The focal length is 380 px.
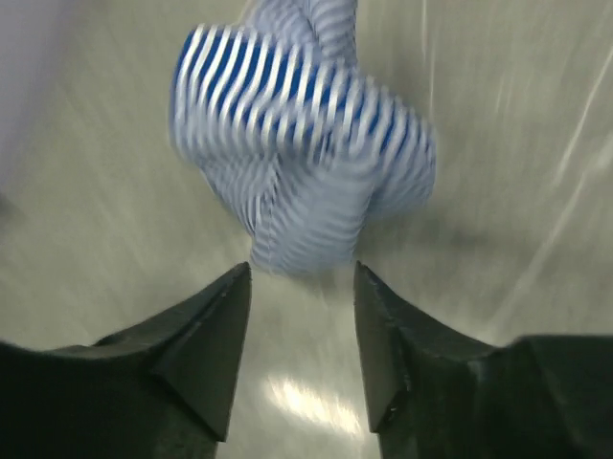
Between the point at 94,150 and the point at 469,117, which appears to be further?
the point at 94,150

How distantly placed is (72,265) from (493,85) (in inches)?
21.10

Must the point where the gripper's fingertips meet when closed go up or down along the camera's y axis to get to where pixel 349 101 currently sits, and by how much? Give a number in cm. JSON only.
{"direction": "up", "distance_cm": 7.5}

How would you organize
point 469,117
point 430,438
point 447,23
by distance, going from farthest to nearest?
1. point 447,23
2. point 469,117
3. point 430,438

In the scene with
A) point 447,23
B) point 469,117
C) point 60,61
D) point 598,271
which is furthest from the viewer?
point 60,61

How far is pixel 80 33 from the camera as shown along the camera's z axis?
59.9 centimetres

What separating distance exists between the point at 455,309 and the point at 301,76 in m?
0.25

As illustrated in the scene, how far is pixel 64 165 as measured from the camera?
0.53 m

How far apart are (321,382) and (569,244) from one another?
0.25m

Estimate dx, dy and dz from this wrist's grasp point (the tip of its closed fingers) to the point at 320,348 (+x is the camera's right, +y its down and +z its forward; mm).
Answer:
(11, 96, 207)

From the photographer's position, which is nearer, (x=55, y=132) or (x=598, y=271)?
(x=598, y=271)

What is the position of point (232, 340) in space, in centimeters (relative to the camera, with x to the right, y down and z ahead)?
(-2.6, 3.6, 11.8)

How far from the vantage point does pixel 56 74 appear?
59.4 cm

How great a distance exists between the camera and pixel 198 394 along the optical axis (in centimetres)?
8.5

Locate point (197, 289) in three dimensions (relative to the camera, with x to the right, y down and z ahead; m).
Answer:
(-0.128, 0.068, 0.414)

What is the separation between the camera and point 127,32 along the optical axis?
56.0 centimetres

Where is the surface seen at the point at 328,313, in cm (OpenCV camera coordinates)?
(1.3, 8.2, 36.2)

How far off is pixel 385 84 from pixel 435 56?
0.06 metres

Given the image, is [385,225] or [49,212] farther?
[49,212]

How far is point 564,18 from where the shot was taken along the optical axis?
1.171 ft

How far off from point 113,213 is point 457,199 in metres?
0.41

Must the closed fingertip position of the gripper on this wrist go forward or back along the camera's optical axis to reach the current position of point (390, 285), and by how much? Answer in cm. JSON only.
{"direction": "forward", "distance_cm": 20.0}

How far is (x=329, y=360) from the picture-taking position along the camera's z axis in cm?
35.1

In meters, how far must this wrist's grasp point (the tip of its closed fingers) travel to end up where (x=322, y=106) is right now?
0.07

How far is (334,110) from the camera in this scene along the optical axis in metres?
0.17

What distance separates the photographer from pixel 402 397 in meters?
0.07

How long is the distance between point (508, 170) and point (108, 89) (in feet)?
1.76
